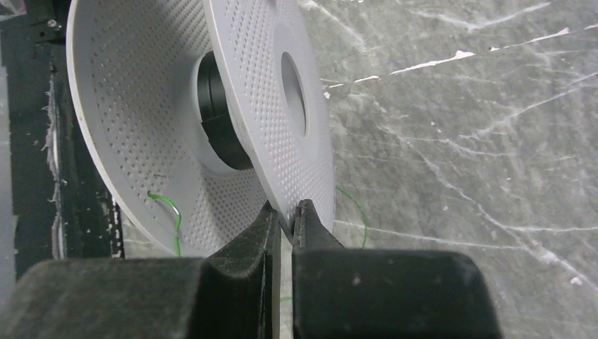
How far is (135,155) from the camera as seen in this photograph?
140 mm

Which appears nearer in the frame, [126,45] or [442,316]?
[442,316]

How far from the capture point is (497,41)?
35.3 centimetres

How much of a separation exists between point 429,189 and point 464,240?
2.43 inches

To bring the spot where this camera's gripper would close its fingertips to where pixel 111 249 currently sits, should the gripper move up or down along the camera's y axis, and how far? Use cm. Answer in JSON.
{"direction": "down", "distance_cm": 7.0}

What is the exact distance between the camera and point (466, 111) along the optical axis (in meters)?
0.340

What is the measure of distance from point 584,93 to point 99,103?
1.482 ft

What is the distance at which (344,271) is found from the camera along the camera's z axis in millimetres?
33

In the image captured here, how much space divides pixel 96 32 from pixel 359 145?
0.848 ft

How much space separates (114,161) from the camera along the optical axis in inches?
5.09

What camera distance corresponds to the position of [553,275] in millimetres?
304

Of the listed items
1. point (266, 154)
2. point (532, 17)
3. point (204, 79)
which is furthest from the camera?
point (532, 17)

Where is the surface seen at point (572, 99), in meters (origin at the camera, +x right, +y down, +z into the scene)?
(0.297, -0.076, 0.336)

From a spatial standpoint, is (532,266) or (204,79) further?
(532,266)

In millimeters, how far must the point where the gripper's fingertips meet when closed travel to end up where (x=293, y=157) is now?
24

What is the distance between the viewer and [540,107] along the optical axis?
0.336 m

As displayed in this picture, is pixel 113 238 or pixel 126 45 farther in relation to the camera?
pixel 113 238

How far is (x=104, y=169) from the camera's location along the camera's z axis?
0.124m

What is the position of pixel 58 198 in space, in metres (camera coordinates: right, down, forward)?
(-0.277, 0.035, 0.341)

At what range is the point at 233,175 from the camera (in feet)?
0.658

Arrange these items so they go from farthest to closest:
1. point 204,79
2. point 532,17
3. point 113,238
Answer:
point 532,17 → point 113,238 → point 204,79

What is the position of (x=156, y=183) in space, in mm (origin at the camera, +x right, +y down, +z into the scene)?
(-72, 7, 148)

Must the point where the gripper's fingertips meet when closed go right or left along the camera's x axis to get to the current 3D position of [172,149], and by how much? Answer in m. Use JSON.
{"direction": "left", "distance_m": 0.065}

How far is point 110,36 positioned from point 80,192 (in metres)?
0.277

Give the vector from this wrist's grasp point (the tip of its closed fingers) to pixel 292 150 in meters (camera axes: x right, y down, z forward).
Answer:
(0.000, -0.027, 0.001)

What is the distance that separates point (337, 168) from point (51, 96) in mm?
354

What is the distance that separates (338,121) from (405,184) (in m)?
0.101
